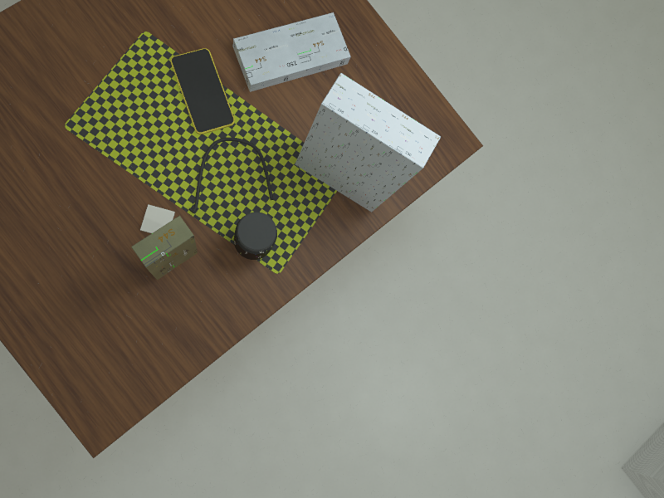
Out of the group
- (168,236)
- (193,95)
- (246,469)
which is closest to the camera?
(168,236)

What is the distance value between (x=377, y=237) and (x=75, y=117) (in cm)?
99.2

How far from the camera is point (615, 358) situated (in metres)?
1.958

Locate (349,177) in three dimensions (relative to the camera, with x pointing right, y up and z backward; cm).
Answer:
(3.2, 12.8, -108.3)

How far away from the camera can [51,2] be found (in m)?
1.140

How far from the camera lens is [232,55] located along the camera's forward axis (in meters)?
1.190

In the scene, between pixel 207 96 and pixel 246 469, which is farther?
pixel 246 469

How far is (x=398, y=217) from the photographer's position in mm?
1894

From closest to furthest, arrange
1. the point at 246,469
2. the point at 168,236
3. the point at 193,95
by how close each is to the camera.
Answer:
the point at 168,236 → the point at 193,95 → the point at 246,469

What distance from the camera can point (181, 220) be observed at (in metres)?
0.940

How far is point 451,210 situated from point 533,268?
1.061 feet

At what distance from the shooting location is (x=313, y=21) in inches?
47.09

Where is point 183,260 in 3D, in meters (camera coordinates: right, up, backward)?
(-0.265, -0.020, -1.084)

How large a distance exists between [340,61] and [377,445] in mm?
1106

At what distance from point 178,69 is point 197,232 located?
315mm

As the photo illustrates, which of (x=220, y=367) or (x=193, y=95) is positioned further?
(x=220, y=367)

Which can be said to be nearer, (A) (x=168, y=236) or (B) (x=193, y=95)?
(A) (x=168, y=236)

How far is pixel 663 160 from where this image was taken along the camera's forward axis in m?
2.105

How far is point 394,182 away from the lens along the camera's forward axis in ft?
3.271

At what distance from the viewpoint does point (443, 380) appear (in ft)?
6.041

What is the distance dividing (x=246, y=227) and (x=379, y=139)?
0.956 feet

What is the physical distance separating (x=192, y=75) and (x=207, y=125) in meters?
0.103

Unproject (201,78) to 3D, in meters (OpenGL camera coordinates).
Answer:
(-0.249, 0.325, -1.161)
